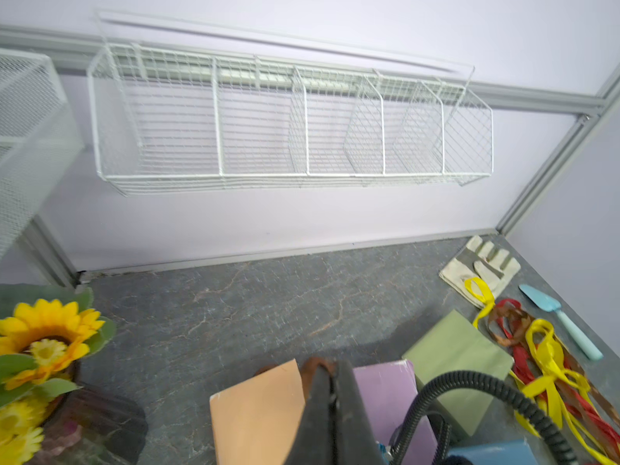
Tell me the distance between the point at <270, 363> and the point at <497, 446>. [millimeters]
360 mm.
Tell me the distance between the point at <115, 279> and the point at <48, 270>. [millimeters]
99 mm.
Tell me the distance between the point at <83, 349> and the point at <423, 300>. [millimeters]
596 mm.
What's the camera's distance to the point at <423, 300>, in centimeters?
60.7 cm.
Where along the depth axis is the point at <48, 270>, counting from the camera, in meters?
0.512 m.
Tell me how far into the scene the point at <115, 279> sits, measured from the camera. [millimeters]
560 mm.
